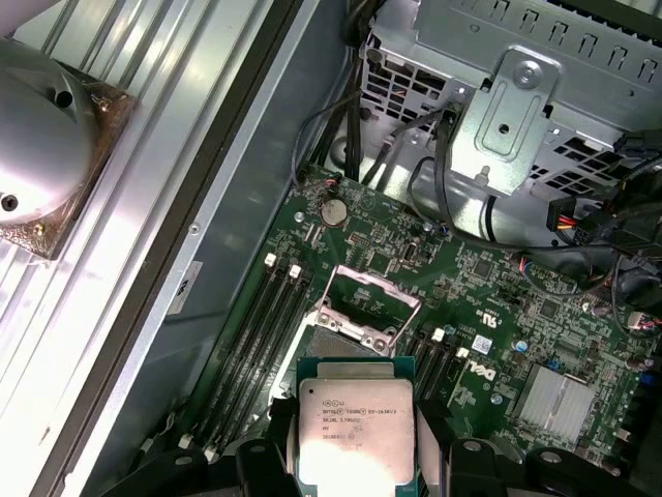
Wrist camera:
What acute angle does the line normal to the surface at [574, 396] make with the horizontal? 84 degrees
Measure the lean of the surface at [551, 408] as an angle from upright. 86 degrees
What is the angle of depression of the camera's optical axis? 82 degrees
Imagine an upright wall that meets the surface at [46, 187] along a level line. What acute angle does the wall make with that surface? 15 degrees
